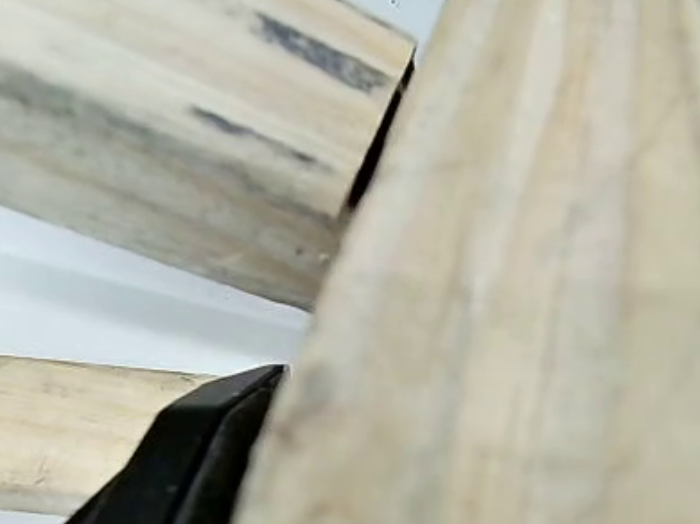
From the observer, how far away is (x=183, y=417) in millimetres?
66

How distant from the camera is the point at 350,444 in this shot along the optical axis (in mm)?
54

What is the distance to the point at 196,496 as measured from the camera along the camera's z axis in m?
0.058

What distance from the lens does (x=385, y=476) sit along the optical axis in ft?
0.172

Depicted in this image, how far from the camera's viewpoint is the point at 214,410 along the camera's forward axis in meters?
0.066

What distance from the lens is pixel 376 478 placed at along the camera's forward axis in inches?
2.06
